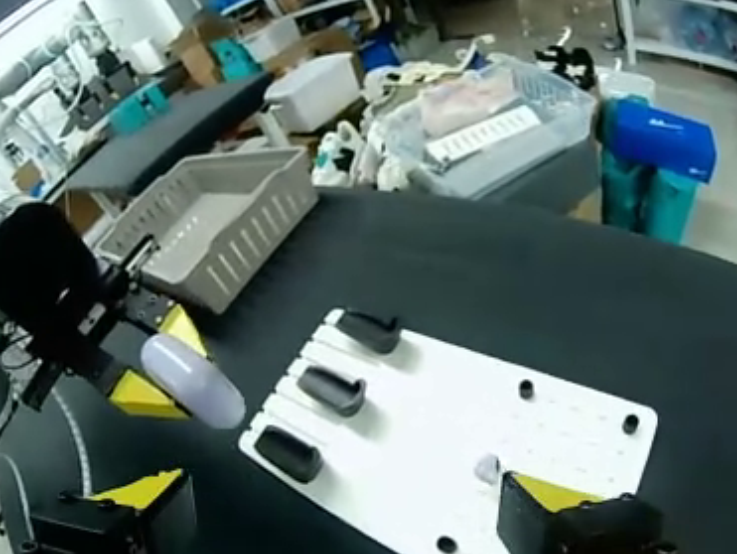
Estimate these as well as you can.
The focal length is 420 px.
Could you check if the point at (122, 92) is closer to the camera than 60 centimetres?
no
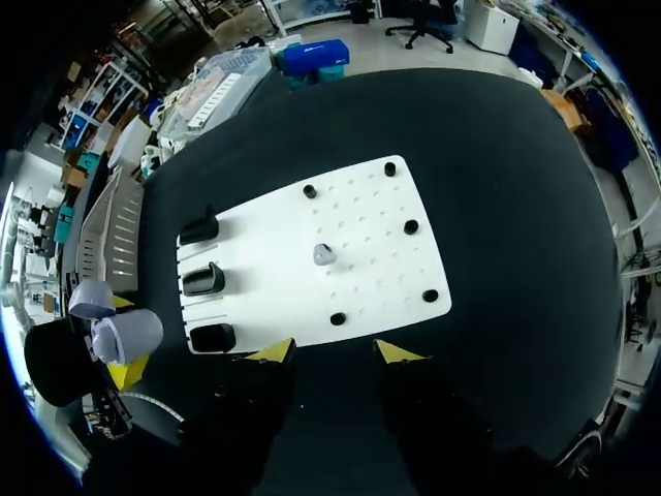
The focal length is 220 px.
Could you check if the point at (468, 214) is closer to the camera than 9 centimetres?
no
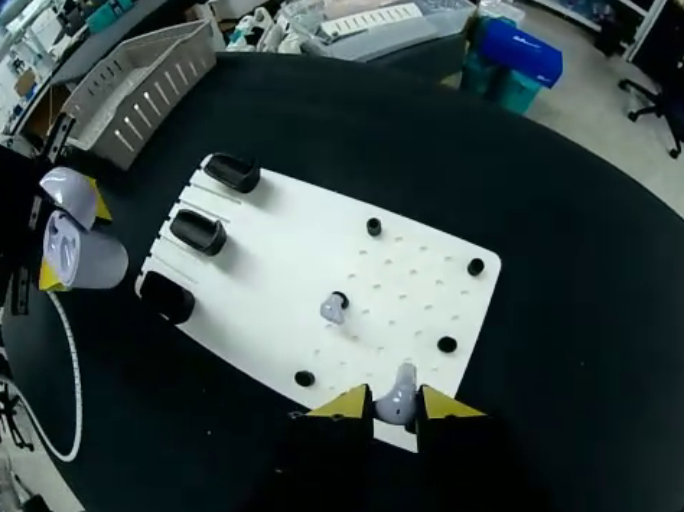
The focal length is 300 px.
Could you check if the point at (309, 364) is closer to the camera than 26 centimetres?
yes
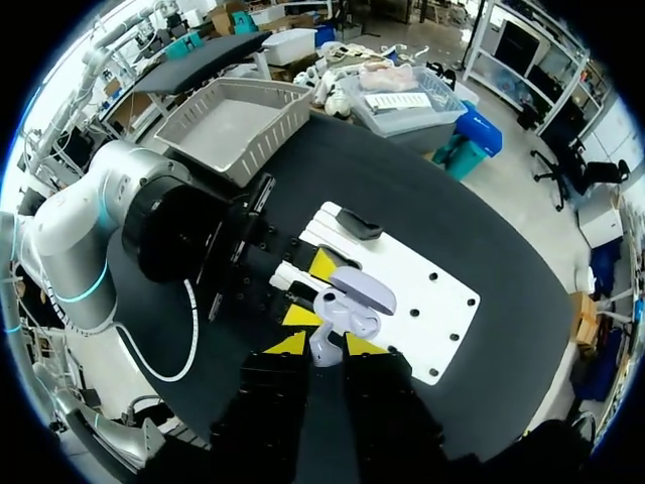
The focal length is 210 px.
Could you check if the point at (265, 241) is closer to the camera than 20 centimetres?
yes
